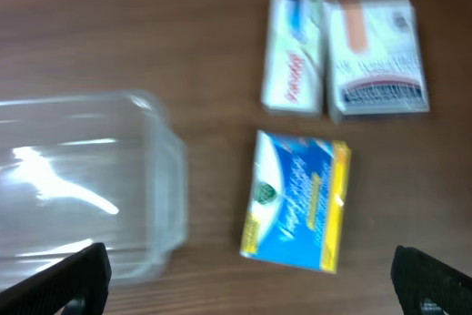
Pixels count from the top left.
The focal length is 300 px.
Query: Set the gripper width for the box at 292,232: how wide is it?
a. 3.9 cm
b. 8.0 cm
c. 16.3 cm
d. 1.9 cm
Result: b
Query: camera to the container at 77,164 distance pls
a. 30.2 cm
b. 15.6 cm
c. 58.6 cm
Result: a
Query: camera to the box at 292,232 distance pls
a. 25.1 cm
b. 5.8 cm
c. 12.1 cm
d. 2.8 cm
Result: a
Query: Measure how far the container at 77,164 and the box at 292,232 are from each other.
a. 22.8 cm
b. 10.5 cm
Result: a
